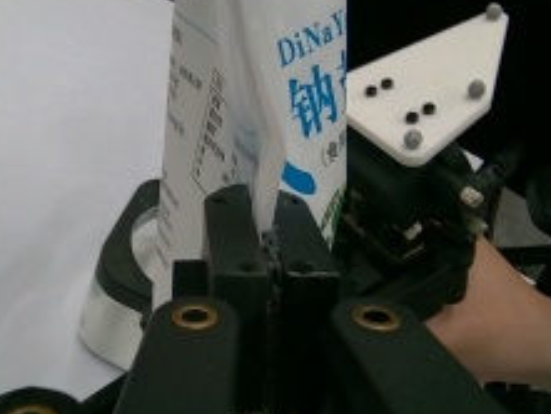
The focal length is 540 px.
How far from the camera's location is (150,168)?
1.301 feet

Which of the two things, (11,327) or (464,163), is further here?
(11,327)

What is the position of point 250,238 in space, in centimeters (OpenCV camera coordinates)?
(-0.5, 0.5, 9.3)

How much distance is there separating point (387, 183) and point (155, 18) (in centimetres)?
41.4

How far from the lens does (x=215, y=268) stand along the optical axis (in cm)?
8.2

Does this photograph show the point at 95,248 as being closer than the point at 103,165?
Yes

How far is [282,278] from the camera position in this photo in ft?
0.278

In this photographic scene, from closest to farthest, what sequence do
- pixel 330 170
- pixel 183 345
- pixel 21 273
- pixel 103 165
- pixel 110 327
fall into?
pixel 183 345, pixel 330 170, pixel 110 327, pixel 21 273, pixel 103 165

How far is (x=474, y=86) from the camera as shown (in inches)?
7.56

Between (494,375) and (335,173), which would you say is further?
(494,375)

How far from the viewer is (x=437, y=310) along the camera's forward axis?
22.1 cm

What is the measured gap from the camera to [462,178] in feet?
0.625

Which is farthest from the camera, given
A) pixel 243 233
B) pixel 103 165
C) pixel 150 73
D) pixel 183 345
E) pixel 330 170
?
pixel 150 73

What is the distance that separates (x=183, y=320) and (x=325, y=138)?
68 millimetres

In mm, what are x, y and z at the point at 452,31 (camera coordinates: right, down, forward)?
(68, -69, 225)

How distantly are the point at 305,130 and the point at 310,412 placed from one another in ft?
0.202

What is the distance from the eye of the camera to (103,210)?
353 mm

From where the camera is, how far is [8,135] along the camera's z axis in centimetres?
35.9

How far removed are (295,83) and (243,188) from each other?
2.5cm

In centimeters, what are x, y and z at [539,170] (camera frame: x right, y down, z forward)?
(23.1, -3.2, 51.9)

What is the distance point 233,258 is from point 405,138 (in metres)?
0.111

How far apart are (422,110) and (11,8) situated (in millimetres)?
409

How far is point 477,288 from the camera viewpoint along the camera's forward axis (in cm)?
26.2
